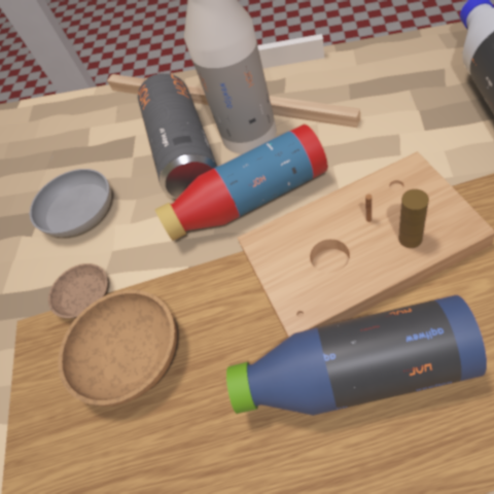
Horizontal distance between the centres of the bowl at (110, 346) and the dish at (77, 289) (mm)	76 millimetres
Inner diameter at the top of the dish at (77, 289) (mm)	47 millimetres
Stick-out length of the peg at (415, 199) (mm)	47 millimetres
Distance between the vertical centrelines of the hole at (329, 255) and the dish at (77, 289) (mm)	208 millimetres
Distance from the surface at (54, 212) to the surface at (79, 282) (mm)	92 millimetres
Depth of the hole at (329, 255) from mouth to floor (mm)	14 millimetres
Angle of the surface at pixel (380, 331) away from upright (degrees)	78°
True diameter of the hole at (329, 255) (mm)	31 millimetres
